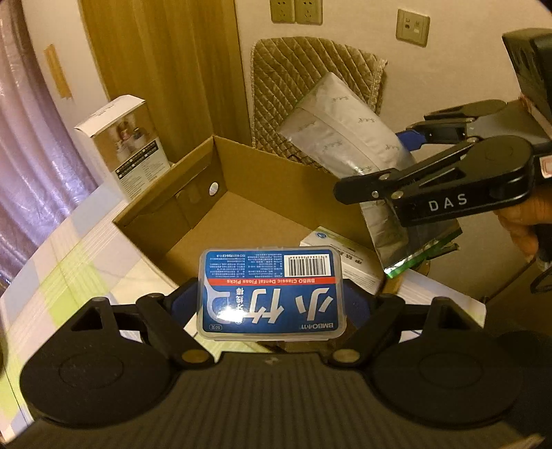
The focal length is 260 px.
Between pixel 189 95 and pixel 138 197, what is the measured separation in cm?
52.3

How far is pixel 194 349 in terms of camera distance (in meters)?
0.064

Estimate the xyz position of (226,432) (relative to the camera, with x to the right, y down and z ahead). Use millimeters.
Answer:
(-9, 41, 37)

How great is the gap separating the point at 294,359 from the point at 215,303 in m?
0.064

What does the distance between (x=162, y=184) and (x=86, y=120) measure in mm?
274

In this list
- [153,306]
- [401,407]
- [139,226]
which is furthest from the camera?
[139,226]

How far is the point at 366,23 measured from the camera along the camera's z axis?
0.472 meters

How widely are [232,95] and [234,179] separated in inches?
21.46

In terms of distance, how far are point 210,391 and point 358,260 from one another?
301 mm

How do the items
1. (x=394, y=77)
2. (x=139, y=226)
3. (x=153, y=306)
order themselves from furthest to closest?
(x=394, y=77) → (x=139, y=226) → (x=153, y=306)

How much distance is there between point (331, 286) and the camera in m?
0.117

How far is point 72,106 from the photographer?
641 millimetres

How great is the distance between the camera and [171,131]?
0.715 m

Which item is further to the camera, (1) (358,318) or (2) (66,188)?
(2) (66,188)

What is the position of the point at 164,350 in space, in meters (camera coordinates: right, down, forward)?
(-0.031, 0.037, 0.063)

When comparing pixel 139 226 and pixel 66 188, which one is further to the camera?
pixel 66 188

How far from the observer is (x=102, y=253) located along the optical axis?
402 millimetres

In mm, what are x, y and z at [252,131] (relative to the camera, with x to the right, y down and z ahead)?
(-78, -318, 871)

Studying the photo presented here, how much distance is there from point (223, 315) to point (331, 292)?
0.052 meters

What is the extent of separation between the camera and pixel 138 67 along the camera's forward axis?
1.607 ft

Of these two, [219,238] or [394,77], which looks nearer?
[219,238]

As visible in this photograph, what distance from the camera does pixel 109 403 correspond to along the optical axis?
0.038 metres

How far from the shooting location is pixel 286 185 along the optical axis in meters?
0.358
